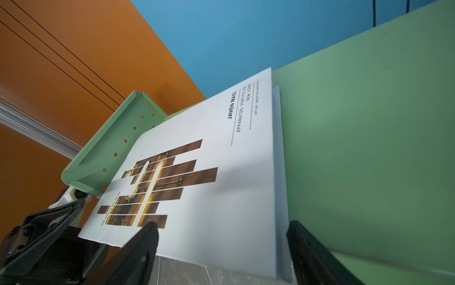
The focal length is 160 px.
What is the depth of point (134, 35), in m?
0.314
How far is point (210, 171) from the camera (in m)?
0.137
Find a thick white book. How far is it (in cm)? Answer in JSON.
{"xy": [199, 179], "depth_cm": 14.0}
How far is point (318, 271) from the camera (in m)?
0.066
